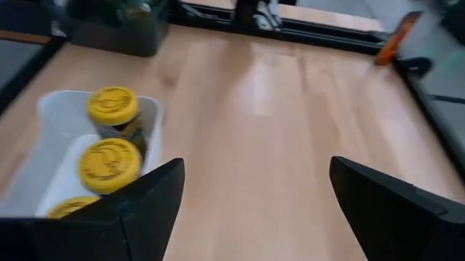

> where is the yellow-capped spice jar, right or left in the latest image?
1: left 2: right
1
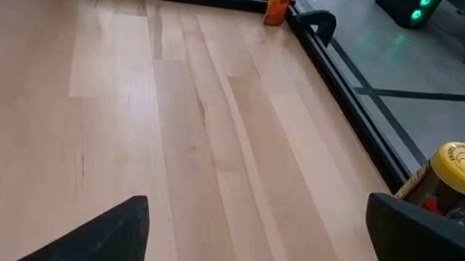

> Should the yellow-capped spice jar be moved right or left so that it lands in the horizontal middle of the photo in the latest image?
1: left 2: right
1
